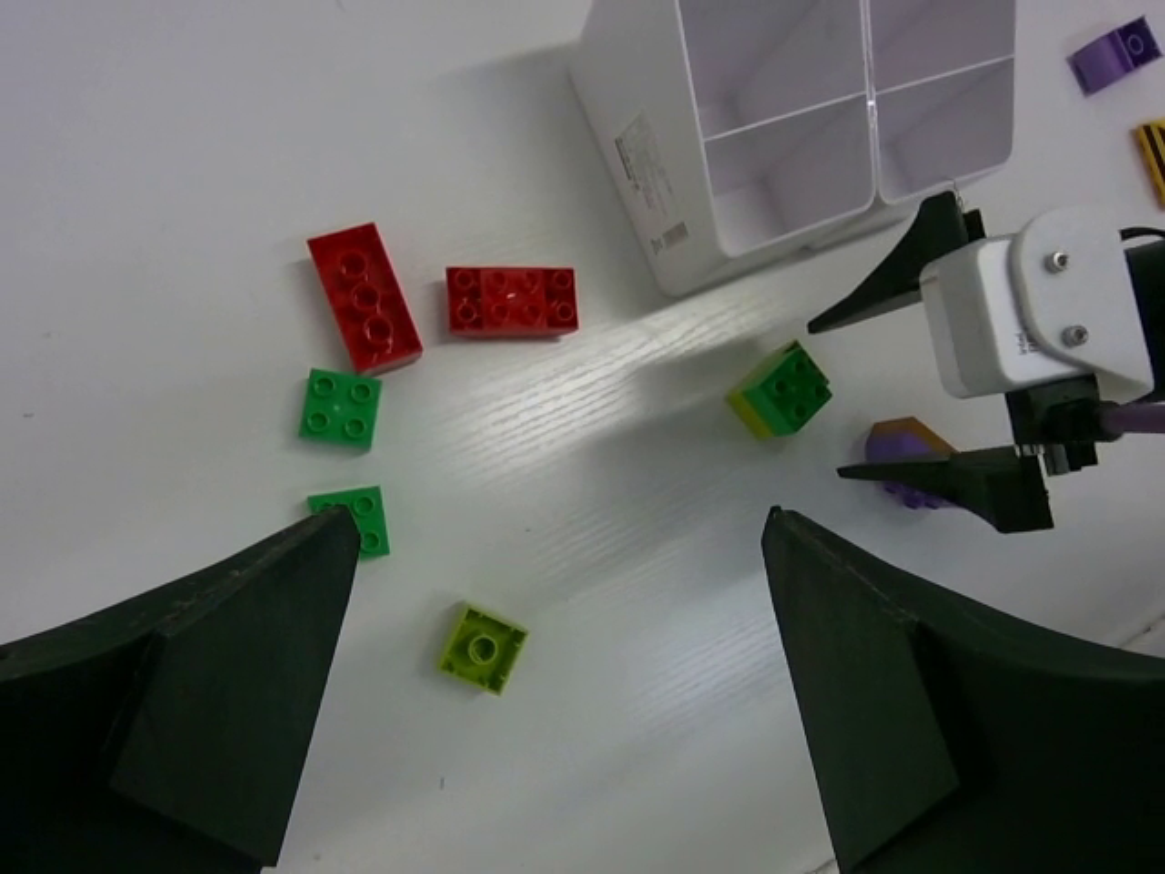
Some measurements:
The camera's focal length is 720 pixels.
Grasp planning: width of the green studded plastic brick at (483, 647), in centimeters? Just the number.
3.1
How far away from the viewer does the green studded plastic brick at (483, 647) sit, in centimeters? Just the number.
32.8
